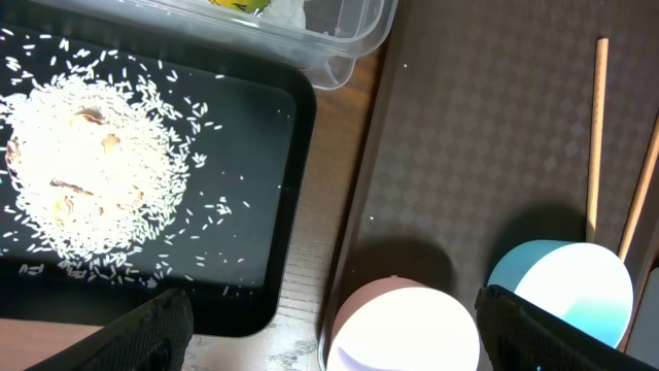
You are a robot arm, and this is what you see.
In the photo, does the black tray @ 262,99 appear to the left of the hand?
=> Yes
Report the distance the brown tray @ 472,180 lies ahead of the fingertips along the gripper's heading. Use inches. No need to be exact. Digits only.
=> 8
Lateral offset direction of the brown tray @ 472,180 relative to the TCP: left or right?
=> right
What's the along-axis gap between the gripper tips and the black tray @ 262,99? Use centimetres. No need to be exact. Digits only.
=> 18
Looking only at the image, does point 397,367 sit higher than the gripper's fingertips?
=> No
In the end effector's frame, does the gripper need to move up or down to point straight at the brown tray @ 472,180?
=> down
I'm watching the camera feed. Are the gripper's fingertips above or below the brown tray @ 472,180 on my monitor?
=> Below
